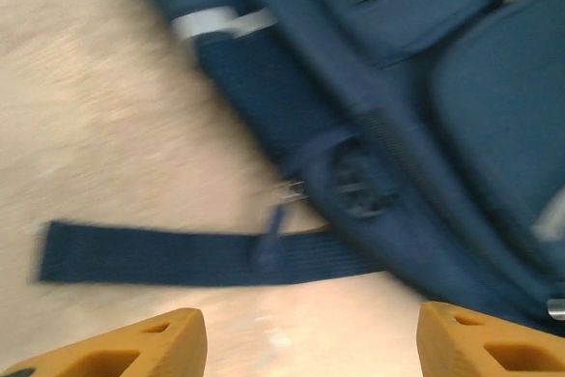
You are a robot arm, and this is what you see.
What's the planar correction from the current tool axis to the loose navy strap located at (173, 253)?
The in-plane displacement from the gripper axis to the loose navy strap located at (173, 253) amounts to 6.1 centimeters left and 2.7 centimeters down.
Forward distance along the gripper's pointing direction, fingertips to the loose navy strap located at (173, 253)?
Moving straight along its axis, the tool tip reaches the level of the loose navy strap located at (173, 253) after 6.6 centimeters.
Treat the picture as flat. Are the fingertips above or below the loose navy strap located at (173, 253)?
The fingertips appear below the loose navy strap located at (173, 253) in the picture.
